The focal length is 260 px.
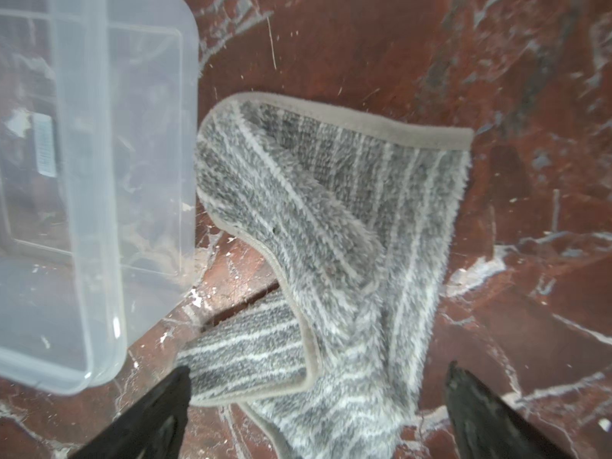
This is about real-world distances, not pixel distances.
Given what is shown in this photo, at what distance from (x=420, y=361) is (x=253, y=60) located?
17.9 centimetres

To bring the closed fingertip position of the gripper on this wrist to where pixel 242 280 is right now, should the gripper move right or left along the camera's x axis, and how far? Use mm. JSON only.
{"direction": "left", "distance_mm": 45}

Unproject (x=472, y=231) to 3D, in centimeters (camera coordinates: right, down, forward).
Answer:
(8.9, 0.1, 13.3)

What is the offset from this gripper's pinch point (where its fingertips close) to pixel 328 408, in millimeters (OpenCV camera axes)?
(9, 51, 63)

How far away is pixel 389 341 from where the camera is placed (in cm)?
14.1

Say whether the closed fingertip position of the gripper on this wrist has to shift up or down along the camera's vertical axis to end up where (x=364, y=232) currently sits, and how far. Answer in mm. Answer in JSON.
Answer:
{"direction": "up", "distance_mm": 50}

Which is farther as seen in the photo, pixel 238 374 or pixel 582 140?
pixel 238 374

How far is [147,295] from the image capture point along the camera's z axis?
0.19m

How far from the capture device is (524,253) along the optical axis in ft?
0.43

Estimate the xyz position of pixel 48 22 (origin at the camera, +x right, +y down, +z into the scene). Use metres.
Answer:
(-0.146, -0.110, 0.154)

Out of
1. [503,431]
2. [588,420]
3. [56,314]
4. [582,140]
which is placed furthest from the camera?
[56,314]

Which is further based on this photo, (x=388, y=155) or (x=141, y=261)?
(x=141, y=261)

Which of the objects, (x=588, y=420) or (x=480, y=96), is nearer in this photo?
(x=480, y=96)

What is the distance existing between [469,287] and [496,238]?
2.8cm

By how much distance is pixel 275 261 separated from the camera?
147 mm

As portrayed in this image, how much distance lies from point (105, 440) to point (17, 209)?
0.21 metres

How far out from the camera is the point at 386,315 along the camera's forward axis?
0.14 meters

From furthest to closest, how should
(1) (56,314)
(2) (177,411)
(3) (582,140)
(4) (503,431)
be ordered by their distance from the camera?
(1) (56,314) > (3) (582,140) > (2) (177,411) > (4) (503,431)

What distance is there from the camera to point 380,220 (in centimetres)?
13.0

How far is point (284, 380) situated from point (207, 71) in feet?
0.55

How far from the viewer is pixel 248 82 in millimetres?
139

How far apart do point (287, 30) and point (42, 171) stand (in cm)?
18.2

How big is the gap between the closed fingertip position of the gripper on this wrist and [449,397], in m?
0.05

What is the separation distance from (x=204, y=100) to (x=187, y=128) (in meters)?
0.02

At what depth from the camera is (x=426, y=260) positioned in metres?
0.13

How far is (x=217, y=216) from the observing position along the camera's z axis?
14.7cm

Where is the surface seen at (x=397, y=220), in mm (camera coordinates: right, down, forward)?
(46, -4, 127)
